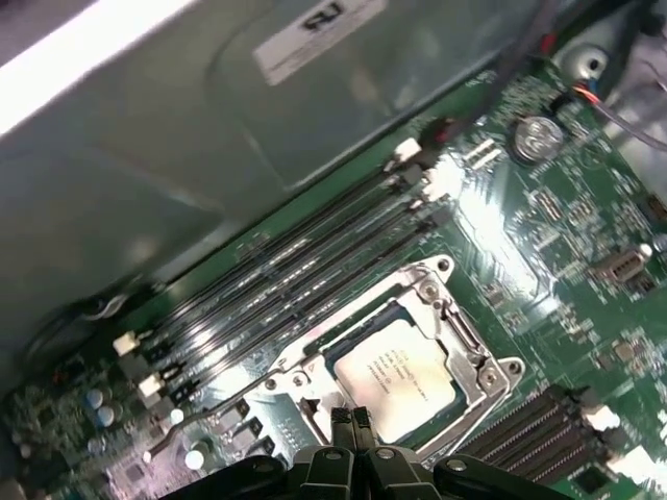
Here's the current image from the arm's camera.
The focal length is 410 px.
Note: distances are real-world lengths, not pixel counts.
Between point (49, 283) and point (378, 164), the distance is 0.133 meters.
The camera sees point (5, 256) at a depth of 0.091 meters.
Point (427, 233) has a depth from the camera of 0.186 meters.
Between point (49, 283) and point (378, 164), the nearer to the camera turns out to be point (49, 283).
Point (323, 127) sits 0.136 meters from the camera.
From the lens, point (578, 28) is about 0.204 meters away.
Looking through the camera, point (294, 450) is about 0.185 meters away.
